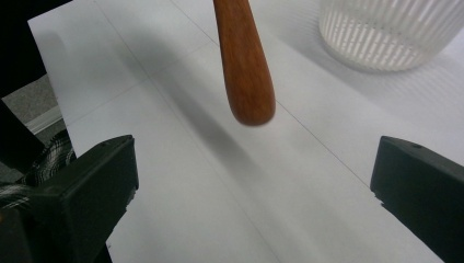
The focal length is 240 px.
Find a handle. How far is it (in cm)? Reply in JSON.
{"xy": [246, 76], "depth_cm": 13.8}
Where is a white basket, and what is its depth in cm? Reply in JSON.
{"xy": [385, 35], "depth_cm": 20.6}
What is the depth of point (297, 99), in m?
0.242
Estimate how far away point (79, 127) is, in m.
0.263
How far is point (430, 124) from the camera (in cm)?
21.0
